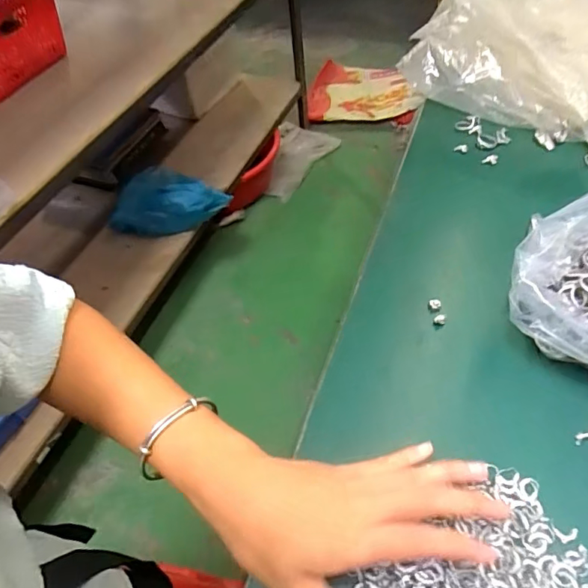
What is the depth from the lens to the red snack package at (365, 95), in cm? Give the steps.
Edge pixels: (306, 98), (422, 98)
Real size across the line of sight ≈ 42.8 cm
Apparent size = 422 − 306 = 116 px
Focal length ≈ 480 px
Distance from the camera = focal length × real size ÷ apparent size = 480 × 42.8 ÷ 116 = 177.1 cm
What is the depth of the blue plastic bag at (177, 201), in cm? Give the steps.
Edge pixels: (116, 201), (229, 201)
Real size across the line of sight ≈ 28.1 cm
Apparent size = 229 − 116 = 113 px
Distance from the camera = focal length × real size ÷ apparent size = 480 × 28.1 ÷ 113 = 119.4 cm
